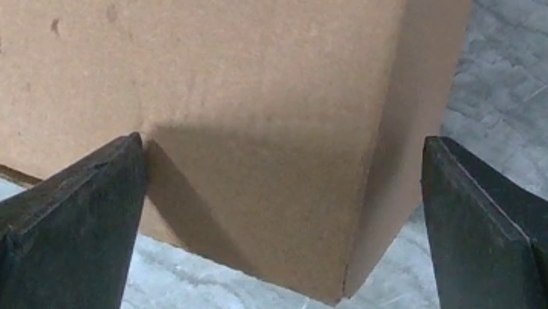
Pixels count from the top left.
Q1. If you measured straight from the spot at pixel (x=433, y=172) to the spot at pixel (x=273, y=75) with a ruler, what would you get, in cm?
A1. About 4 centimeters.

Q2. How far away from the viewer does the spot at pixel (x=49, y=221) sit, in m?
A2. It's roughly 0.10 meters from the lens.

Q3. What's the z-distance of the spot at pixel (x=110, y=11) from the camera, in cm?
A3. Roughly 15 centimeters.

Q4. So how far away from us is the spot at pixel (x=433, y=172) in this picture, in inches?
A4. I'd say 5 inches.

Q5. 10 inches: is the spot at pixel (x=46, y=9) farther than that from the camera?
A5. no

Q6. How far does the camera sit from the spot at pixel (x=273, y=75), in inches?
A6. Depth: 5 inches.

